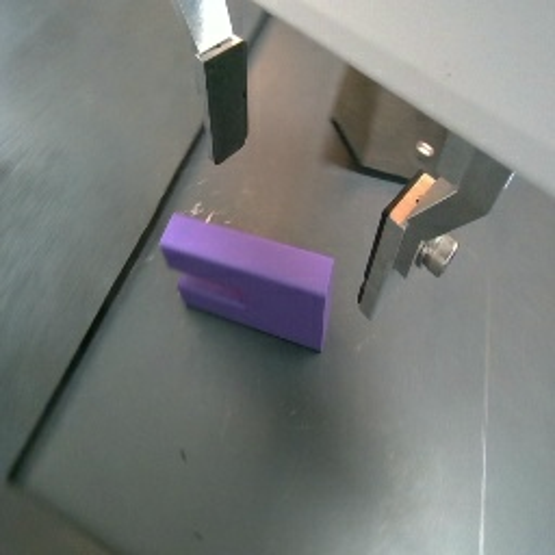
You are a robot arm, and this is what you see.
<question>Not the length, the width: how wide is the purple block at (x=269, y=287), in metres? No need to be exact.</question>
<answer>It measures about 0.05 m.</answer>
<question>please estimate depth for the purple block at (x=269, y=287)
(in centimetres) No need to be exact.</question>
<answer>The purple block at (x=269, y=287) sits about 19 cm away.</answer>
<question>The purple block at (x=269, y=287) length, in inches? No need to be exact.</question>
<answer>Around 4 in long.</answer>
